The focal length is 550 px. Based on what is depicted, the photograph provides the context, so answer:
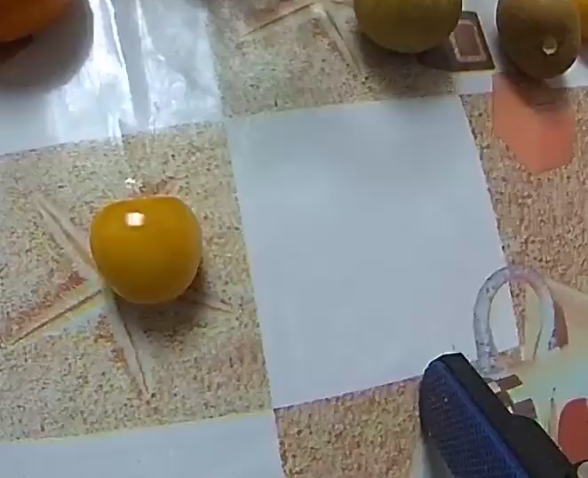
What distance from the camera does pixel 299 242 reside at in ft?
0.396

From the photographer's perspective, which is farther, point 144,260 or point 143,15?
point 143,15

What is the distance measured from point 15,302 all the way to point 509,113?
0.132 m

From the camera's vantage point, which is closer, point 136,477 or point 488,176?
point 136,477

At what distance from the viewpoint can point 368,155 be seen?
0.420 ft

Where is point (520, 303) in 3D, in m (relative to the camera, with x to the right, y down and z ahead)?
(0.057, 0.016, 0.128)

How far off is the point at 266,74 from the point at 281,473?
9.1cm

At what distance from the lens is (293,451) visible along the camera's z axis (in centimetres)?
11.2

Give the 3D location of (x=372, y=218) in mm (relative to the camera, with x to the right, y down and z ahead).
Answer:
(18, -5, 125)

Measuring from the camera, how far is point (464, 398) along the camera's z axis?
97 millimetres

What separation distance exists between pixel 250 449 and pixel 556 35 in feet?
0.405

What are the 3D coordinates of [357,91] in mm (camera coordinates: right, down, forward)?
(16, -36, 131)

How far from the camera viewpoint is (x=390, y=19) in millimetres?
118

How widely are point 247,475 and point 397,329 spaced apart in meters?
0.045

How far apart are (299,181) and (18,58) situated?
75mm

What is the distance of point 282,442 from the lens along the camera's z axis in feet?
0.366

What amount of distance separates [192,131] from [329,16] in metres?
0.049

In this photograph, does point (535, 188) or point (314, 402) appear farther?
point (535, 188)

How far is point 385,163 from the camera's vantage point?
12.8 cm

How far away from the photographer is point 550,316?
5.07 inches

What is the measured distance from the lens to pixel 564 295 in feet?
0.429
